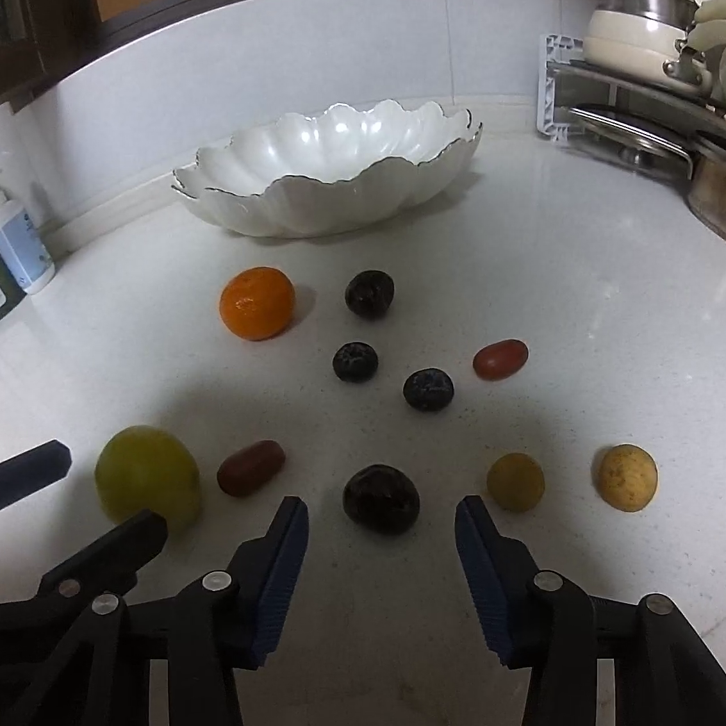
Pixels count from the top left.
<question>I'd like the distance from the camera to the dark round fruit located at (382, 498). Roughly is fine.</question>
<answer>Close to 13 cm.</answer>
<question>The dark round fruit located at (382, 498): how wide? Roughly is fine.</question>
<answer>About 3 cm, judging by the image.</answer>
